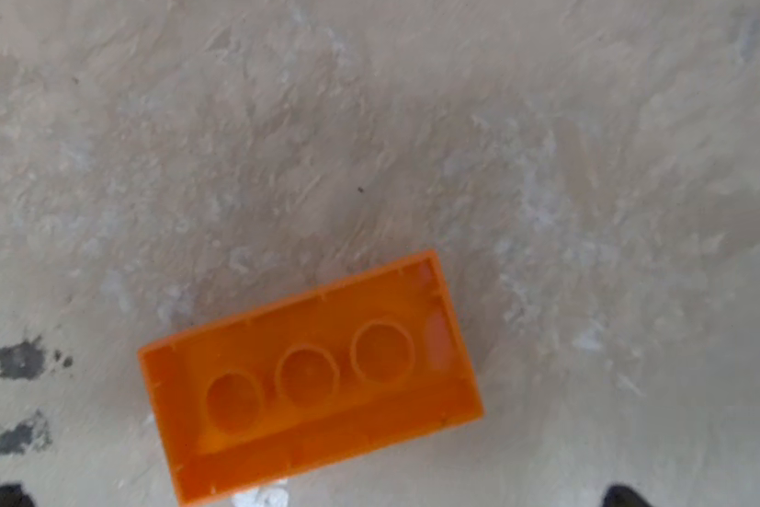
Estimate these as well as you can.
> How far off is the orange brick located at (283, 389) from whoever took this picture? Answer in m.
0.126 meters
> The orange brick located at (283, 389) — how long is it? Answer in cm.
6.4 centimeters
